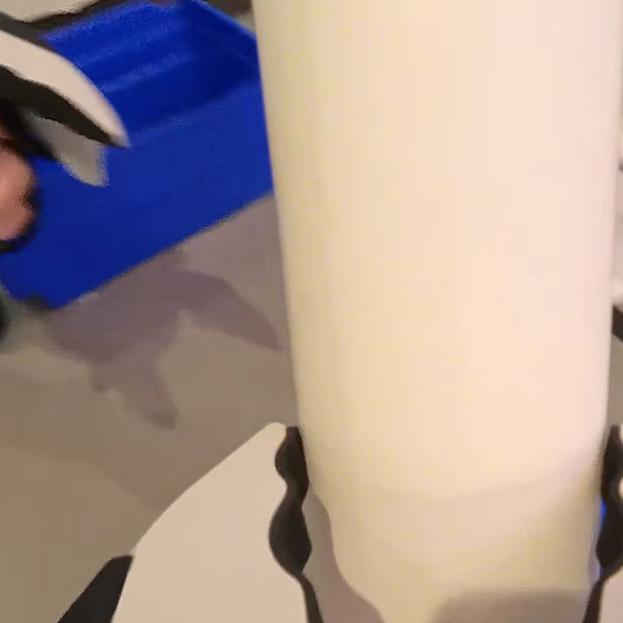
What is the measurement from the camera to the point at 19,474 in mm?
466

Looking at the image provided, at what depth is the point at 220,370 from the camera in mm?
492

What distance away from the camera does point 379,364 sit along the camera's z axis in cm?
10.3

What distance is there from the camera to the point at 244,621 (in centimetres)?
7.5

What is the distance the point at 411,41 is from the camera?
9.5 cm

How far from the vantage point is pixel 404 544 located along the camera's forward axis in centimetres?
10.5
